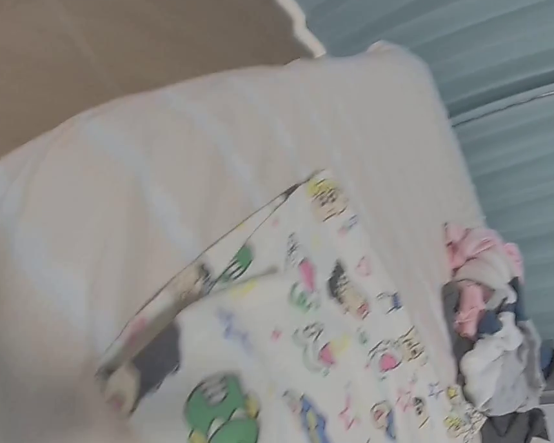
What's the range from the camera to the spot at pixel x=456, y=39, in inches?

46.7

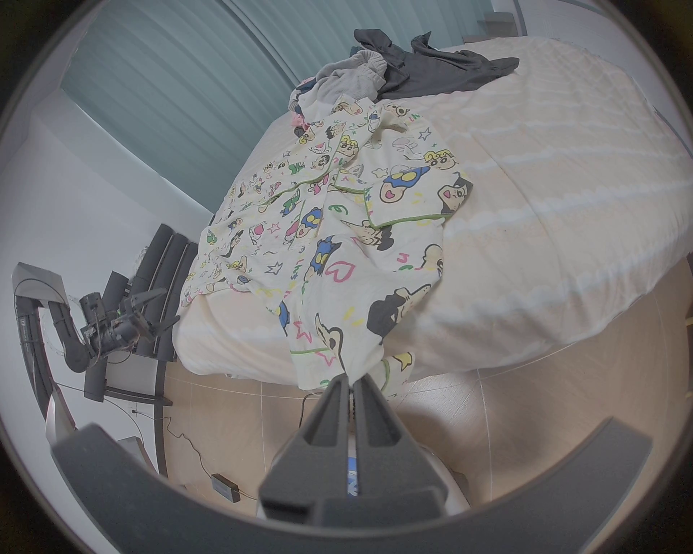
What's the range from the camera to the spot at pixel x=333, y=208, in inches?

7.8

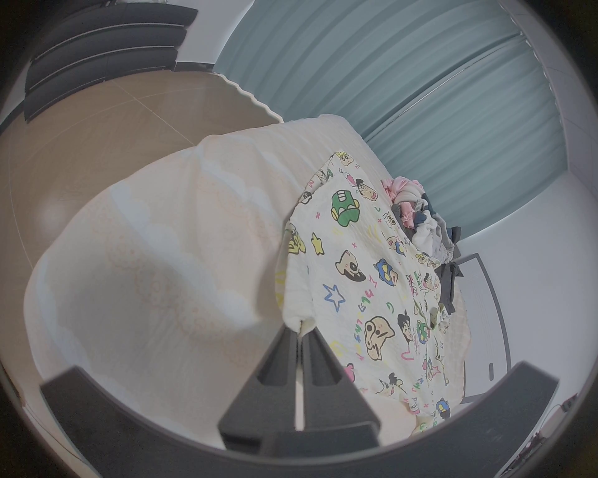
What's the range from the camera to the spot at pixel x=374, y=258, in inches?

8.1

